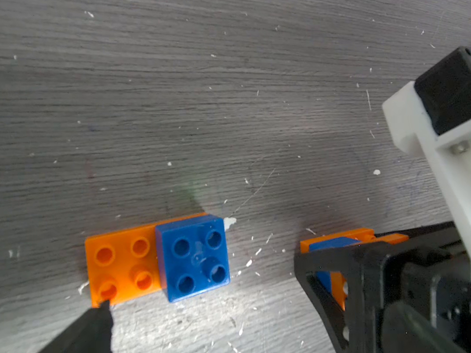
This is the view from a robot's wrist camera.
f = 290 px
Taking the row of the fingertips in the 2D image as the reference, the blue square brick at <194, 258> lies above it.
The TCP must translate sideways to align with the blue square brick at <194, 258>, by 22 mm left.
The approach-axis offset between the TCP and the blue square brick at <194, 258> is 42 mm.
